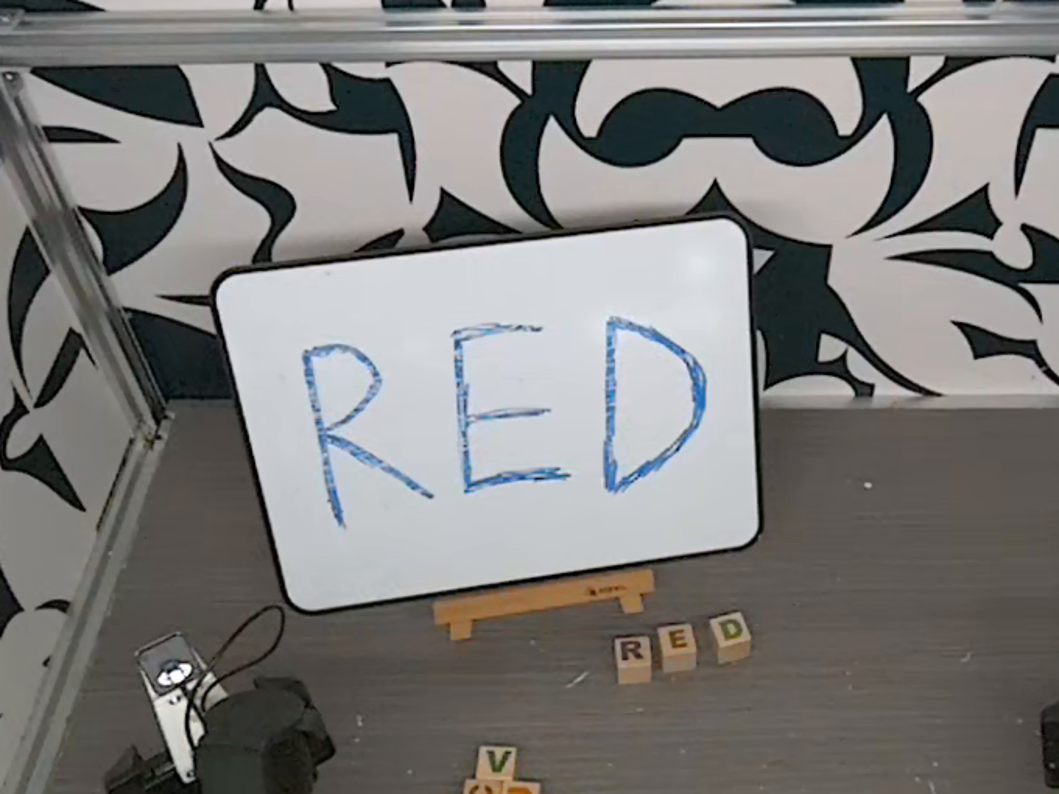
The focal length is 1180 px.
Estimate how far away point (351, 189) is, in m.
1.075
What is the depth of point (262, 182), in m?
1.067
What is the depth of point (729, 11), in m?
0.945
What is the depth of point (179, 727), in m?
0.748
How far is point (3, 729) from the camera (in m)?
1.022
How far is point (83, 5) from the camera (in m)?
0.937
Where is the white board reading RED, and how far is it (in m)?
(463, 419), 0.953 m
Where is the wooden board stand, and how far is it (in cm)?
(460, 614), 100.2 cm
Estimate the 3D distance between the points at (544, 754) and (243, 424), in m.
0.358
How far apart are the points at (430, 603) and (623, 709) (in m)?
0.188
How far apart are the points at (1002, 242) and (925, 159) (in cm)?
12.3
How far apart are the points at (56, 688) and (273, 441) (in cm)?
35.5
